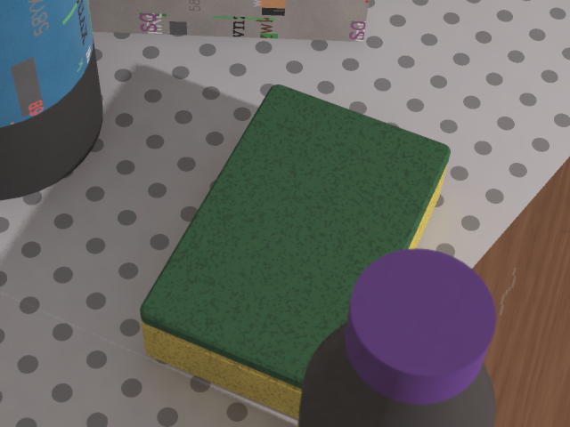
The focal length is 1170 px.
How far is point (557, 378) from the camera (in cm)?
38.3
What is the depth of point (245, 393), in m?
0.37
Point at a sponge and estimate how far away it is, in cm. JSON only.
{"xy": [288, 243], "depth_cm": 37.5}
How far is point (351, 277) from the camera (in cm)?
36.8
